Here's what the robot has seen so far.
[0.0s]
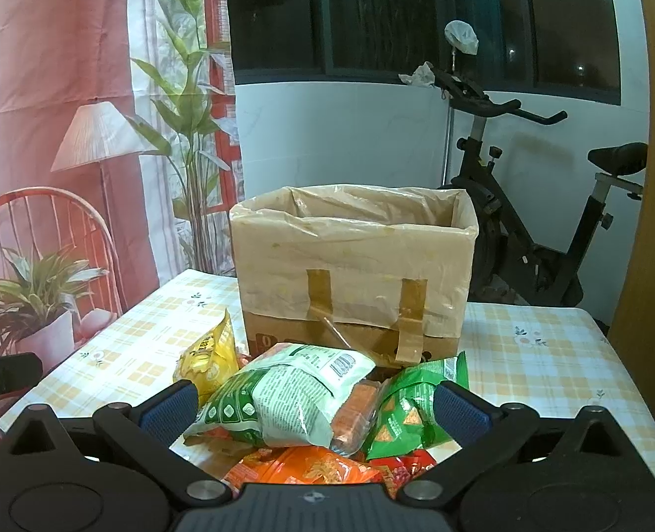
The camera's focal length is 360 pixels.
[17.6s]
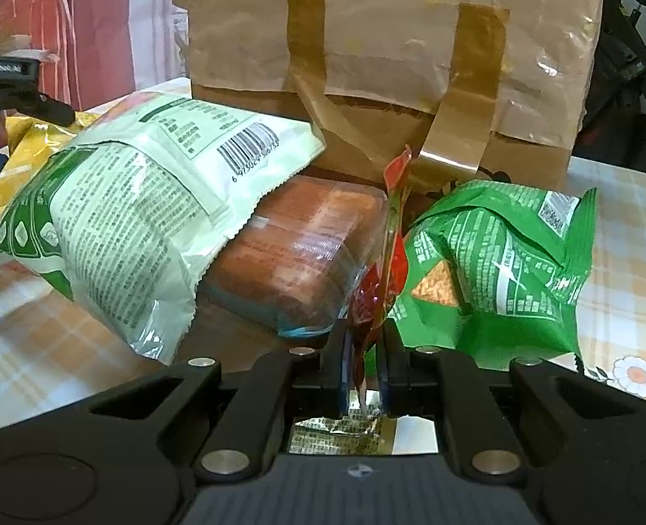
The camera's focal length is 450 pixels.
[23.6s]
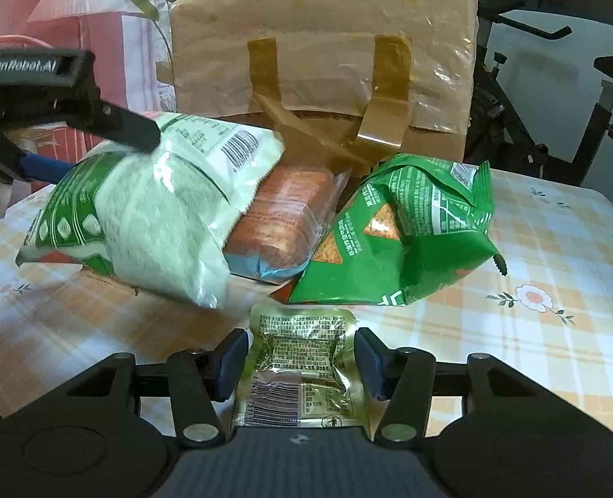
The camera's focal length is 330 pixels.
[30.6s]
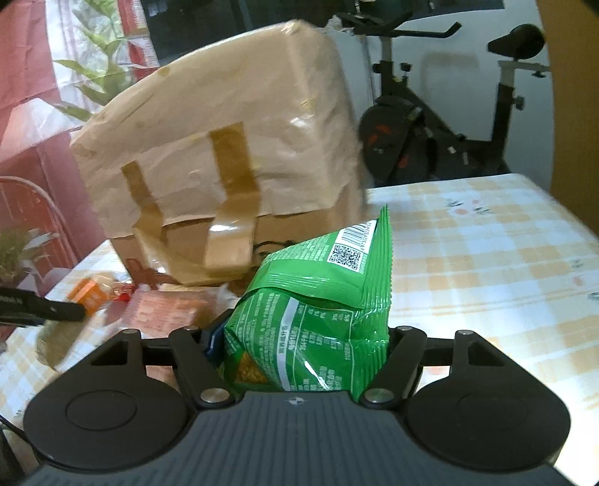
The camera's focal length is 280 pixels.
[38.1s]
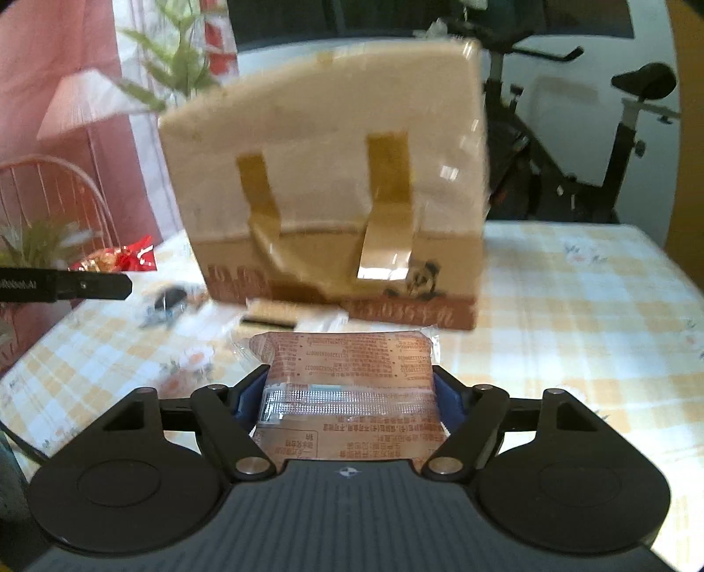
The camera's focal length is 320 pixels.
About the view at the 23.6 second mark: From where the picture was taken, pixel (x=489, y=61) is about 103.9 cm away.
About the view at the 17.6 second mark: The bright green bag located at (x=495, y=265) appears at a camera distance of 16.4 cm.
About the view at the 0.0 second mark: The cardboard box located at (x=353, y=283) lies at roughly 42.1 cm from the camera.
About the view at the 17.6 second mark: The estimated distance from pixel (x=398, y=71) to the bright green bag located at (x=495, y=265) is 14.1 cm.
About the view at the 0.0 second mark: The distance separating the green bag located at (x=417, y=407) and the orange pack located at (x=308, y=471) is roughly 12.7 cm.
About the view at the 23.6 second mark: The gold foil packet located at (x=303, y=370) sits 11.8 cm from the camera.
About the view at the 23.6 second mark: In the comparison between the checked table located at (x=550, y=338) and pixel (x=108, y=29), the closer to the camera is the checked table located at (x=550, y=338).
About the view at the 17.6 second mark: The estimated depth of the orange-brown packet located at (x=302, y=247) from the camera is 22.0 cm.
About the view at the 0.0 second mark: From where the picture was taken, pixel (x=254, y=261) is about 45.6 cm away.
